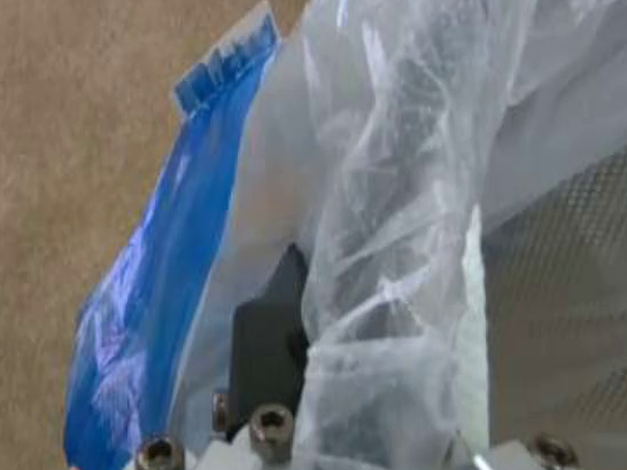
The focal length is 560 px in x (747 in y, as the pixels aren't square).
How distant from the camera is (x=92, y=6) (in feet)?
2.309

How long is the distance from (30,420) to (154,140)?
28.1 centimetres

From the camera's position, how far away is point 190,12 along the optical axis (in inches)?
30.18

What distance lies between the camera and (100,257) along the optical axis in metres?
0.525

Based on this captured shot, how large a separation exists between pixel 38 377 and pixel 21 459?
0.056 m

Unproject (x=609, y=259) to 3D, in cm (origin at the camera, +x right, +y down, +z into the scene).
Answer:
(9.9, 0.7, 19.5)

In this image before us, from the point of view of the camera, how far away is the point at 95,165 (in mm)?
579

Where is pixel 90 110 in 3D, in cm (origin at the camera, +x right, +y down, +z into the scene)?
(-24.9, -10.4, 61.5)

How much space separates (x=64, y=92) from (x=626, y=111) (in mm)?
597

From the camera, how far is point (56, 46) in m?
0.648

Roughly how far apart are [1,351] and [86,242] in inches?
4.52

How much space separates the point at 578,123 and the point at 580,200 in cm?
4.6

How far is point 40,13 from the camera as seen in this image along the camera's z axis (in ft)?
2.184

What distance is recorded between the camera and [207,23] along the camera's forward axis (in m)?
0.765

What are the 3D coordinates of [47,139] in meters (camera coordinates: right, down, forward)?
(-0.280, -0.076, 0.576)

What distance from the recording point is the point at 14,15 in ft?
2.129

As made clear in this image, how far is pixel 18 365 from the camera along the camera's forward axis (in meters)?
0.447
